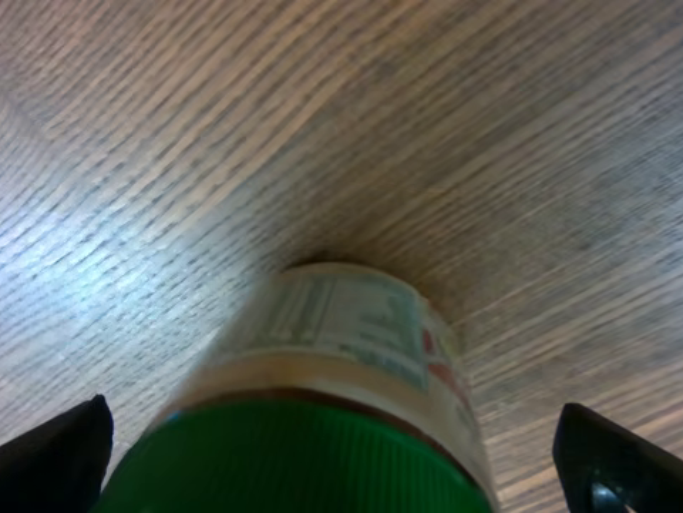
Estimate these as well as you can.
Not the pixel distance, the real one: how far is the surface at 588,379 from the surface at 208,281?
I'd say 10.9 centimetres.
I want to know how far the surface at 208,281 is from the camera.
Around 13.0 centimetres.
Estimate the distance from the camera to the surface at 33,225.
Roughly 13.1 centimetres from the viewpoint.
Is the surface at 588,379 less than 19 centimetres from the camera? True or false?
true
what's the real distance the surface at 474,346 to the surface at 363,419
6.6 centimetres
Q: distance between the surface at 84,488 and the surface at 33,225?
It comes to 8.1 centimetres.
